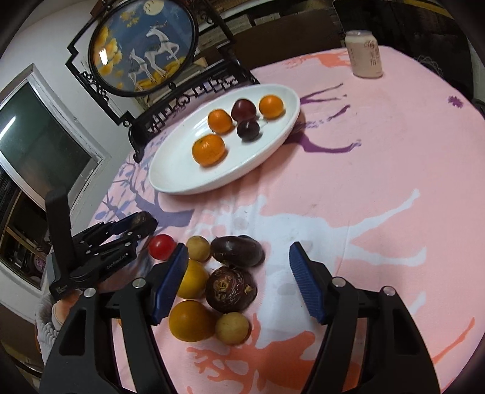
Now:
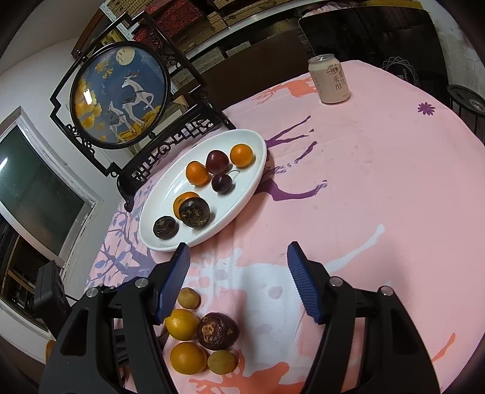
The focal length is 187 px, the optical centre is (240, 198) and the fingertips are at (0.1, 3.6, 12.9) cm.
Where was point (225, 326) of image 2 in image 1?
[244, 282]
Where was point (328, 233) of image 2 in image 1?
[363, 189]
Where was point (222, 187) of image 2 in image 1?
[248, 134]
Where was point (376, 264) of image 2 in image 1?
[411, 229]
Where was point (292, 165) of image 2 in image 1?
[325, 122]
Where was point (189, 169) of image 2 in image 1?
[212, 115]
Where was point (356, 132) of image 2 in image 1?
[390, 104]
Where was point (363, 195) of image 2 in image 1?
[398, 160]
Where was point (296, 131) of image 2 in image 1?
[328, 94]
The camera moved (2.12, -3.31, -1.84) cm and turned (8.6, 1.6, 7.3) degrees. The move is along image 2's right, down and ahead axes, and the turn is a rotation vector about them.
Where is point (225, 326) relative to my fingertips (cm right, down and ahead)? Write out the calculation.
In image 1: (244, 282)
Lens distortion: too large to triangulate
Depth: about 13.5 cm
Right of the camera: about -1.2 cm
Down from the camera: about 11.3 cm
Offset = (right, down, depth) - fingertips = (-1.2, 11.3, 13.5) - (0.1, 3.6, 12.9) = (-1.3, 7.7, 0.6) cm
If I closed now, would that point be between the fingertips? no
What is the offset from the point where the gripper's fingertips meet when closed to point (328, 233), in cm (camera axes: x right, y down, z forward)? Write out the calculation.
In image 1: (363, 189)
Lens distortion: too large to triangulate
Depth: about 15.9 cm
Right of the camera: about 8.3 cm
Down from the camera: about 3.3 cm
Offset = (right, down, depth) - fingertips = (8.3, 3.3, 15.9) - (0.1, 3.6, 12.9) = (8.2, -0.3, 3.0) cm
If I closed now, would that point be between the fingertips? no
